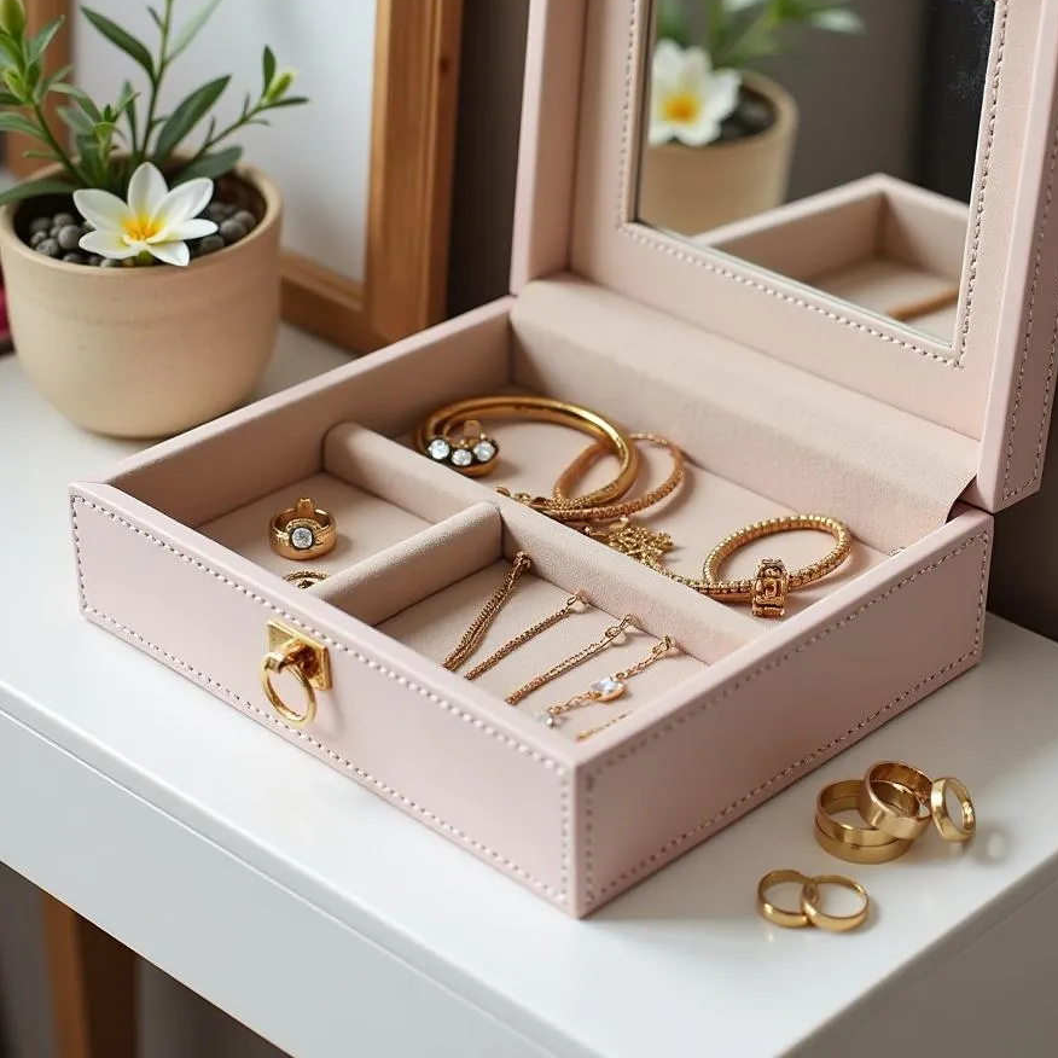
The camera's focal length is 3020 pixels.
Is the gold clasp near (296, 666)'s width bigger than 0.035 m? No
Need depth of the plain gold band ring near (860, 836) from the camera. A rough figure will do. 0.70 m
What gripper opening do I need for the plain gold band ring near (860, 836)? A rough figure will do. 0.02 m
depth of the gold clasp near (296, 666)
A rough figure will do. 0.71 m
